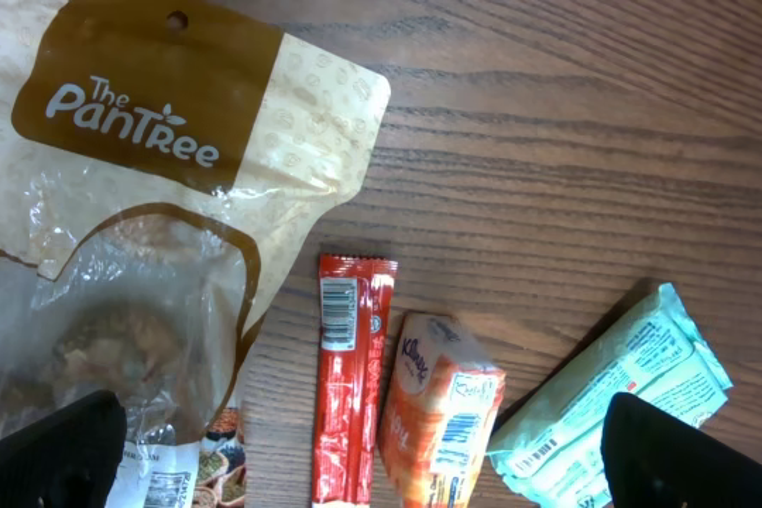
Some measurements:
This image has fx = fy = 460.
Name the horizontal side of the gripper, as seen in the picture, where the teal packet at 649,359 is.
right
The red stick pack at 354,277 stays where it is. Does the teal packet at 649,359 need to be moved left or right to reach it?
left
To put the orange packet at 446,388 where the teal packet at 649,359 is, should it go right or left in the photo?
right
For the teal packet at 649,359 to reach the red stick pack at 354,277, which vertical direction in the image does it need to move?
up
